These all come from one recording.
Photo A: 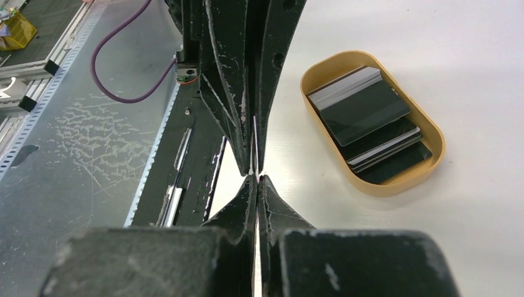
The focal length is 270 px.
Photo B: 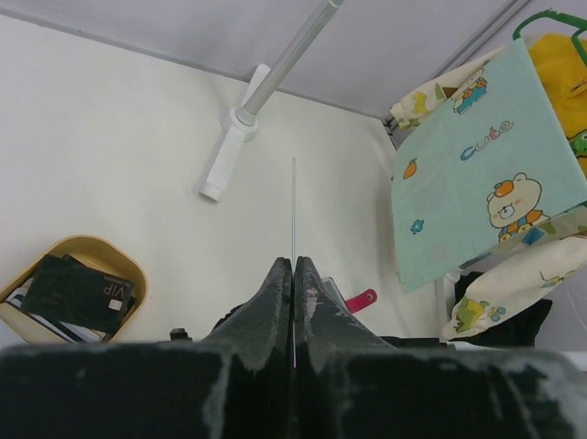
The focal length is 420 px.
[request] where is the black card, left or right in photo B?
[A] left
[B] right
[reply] A
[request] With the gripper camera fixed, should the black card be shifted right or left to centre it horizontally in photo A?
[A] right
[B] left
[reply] B
